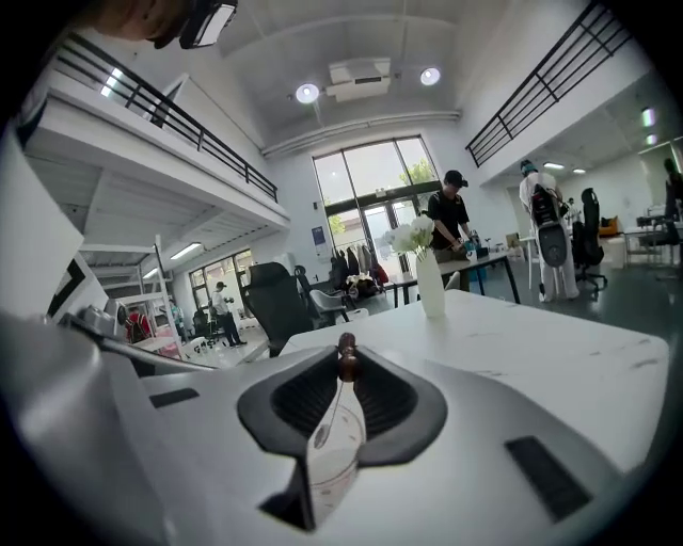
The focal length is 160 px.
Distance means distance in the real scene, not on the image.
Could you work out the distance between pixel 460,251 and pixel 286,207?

Roughly 4.18 meters.

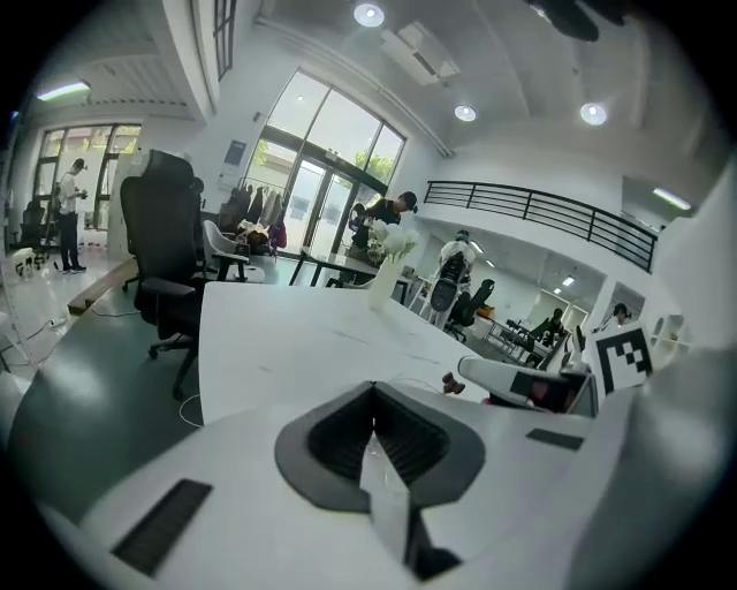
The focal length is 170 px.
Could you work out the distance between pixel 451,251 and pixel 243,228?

Roughly 3.63 meters.

